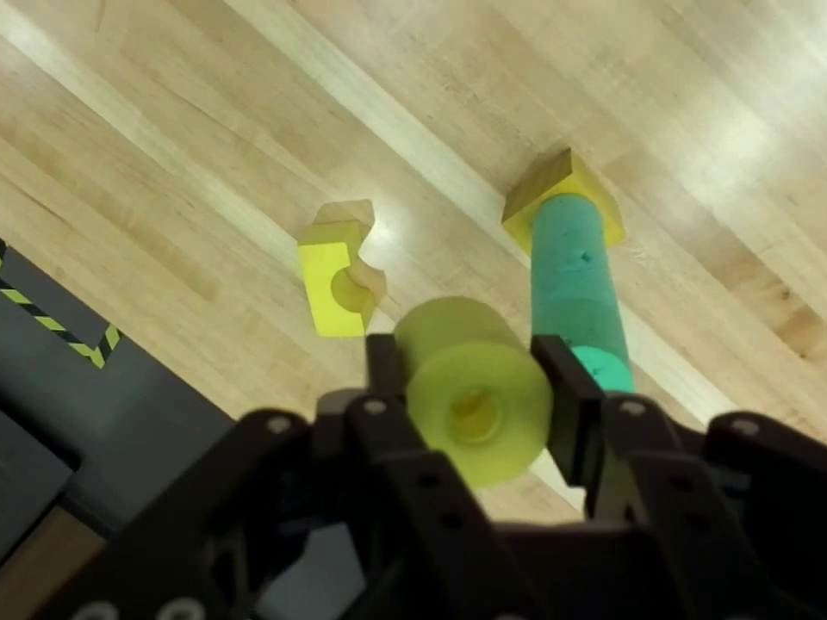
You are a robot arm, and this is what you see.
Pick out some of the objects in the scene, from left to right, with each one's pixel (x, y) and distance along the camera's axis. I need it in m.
1. yellow wooden block: [343, 293], 0.465 m
2. yellow wooden block: [567, 173], 0.358 m
3. teal cylinder: [574, 298], 0.266 m

